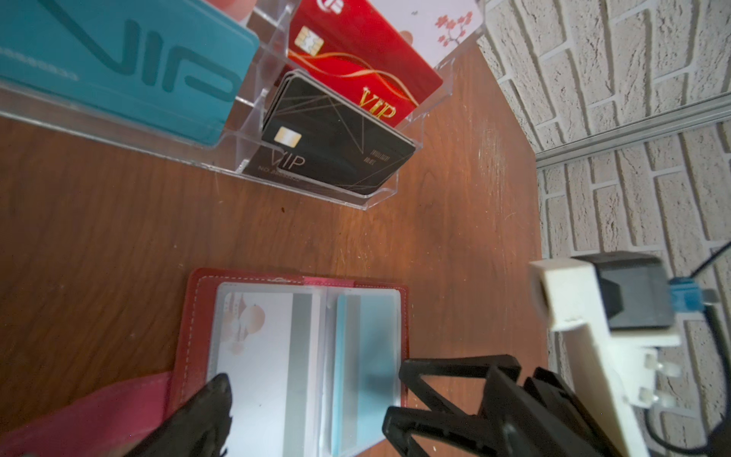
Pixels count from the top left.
Give me the width of the black credit card at (x=346, y=151), please. Answer in a sentence.
A gripper closing on the black credit card at (x=346, y=151) needs an opening of about 4.9 cm.

How far away does the red VIP card at (x=346, y=45) sit from the point where this was shot? Answer in a sentence.
The depth of the red VIP card at (x=346, y=45) is 12.0 cm.

Camera-to-black credit card at (x=346, y=151) range? Answer in a sentence.
Along the camera's viewing axis, the black credit card at (x=346, y=151) is 14.4 cm out.

How far is the red VIP card at (x=346, y=45) away from the black credit card at (x=346, y=151)? Answer in a sentence.
The black credit card at (x=346, y=151) lies at a distance from the red VIP card at (x=346, y=45) of about 4.6 cm.

